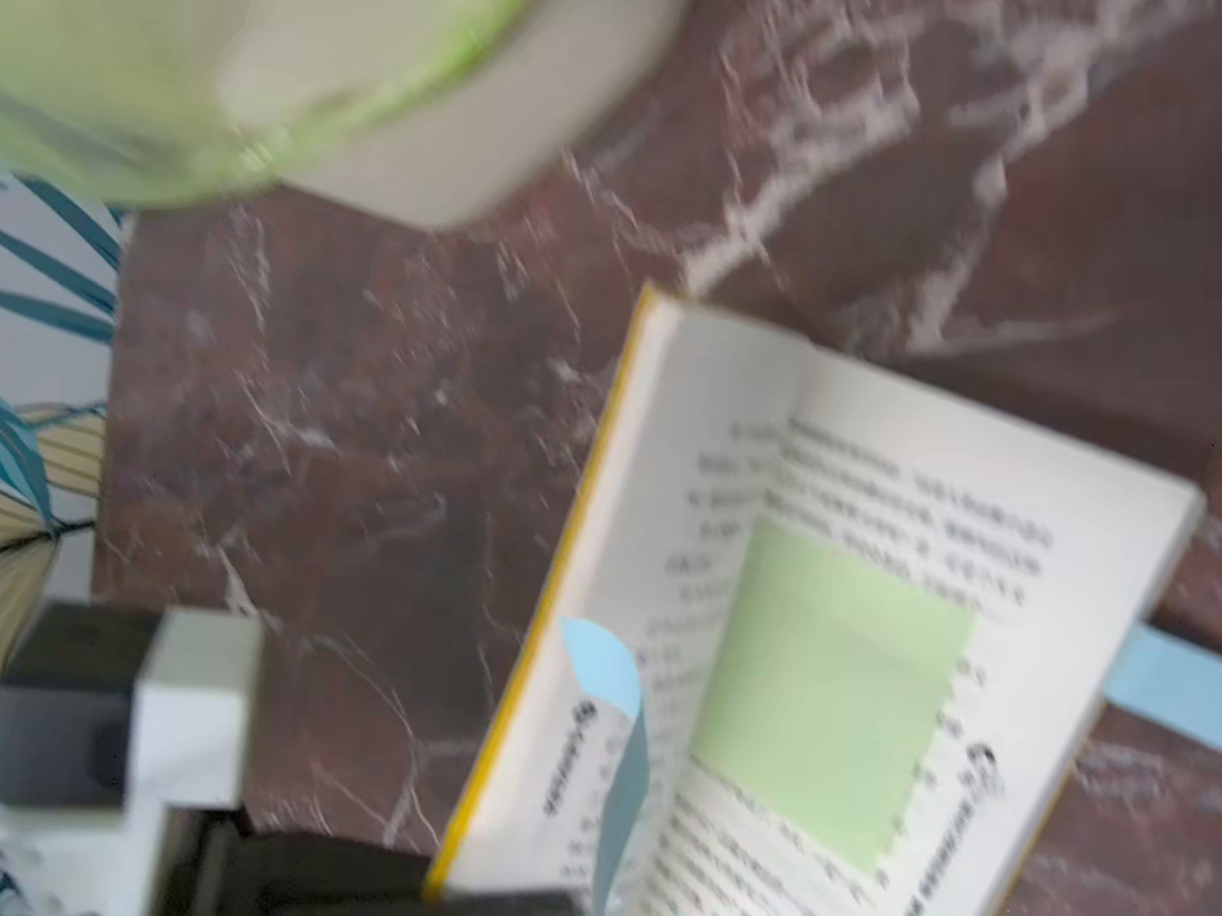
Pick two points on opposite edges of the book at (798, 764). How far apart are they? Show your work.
Physical size ≈ 14.5 cm
Opposite edges: (520, 660), (1027, 850)
Size in the image = √((1027 - 520)² + (850 - 660)²) = 541 px
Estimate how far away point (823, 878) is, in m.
0.251
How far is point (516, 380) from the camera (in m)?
0.368
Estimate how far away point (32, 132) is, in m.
0.248
